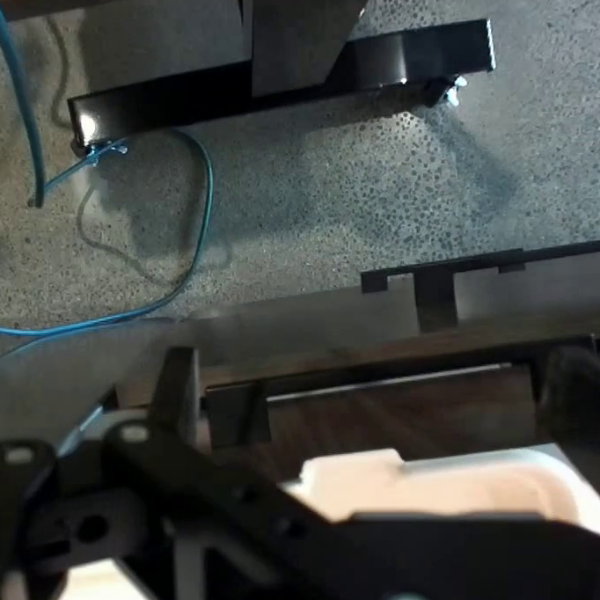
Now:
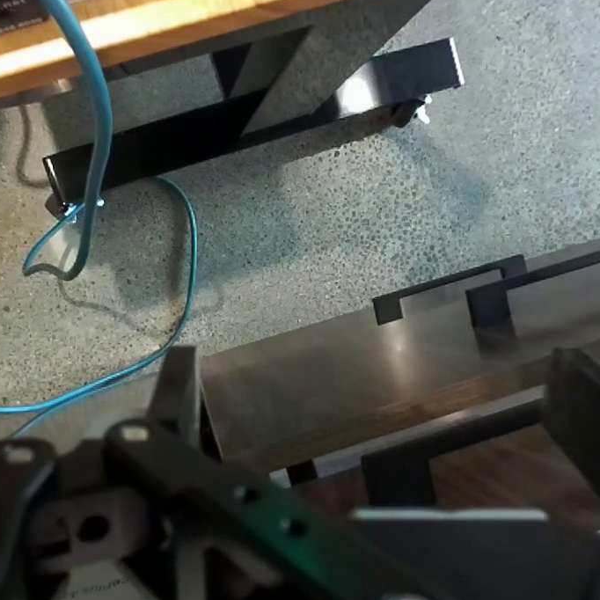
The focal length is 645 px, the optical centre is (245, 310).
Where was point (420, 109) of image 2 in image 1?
[451, 91]
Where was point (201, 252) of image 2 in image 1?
[215, 209]
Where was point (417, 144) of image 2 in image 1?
[447, 127]
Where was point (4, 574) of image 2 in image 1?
on the gripper
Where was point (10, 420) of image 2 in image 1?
[13, 342]
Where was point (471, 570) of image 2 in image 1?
on the gripper
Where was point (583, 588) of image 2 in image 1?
on the gripper
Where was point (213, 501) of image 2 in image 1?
on the gripper
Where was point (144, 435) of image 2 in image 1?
on the gripper
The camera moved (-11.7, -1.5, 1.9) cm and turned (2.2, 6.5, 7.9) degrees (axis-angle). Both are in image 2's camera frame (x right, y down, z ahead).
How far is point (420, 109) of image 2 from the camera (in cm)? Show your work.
Match in image 1: (451, 91)
Lens distortion: small
With the camera's turn undone = (451, 91) rotated by (-2.2, -6.5, -7.9) degrees = (342, 103)
Parallax in x = 342 − 420 = -78 px
Pixels from centre = 342 − 245 = 97 px
Depth = (focal length × move right − pixels from centre × move ahead) / parallax = (645 × (-11.7) − 97 × 1.9) / (-78) = (-7546.5 − 184.3) / (-78) = -7730.8 / (-78) = 99.1 cm
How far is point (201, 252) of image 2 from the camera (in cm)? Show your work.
Match in image 1: (215, 209)
Lens distortion: small
With the camera's turn undone = (215, 209) rotated by (-2.2, -6.5, -7.9) degrees = (129, 243)
Parallax in x = 129 − 201 = -72 px
Pixels from centre = 129 − 245 = -116 px
Depth = (focal length × move right − pixels from centre × move ahead) / parallax = (645 × (-11.7) − (-116) × 1.9) / (-72) = (-7546.5 − (-220.4)) / (-72) = -7326.1 / (-72) = 101.8 cm
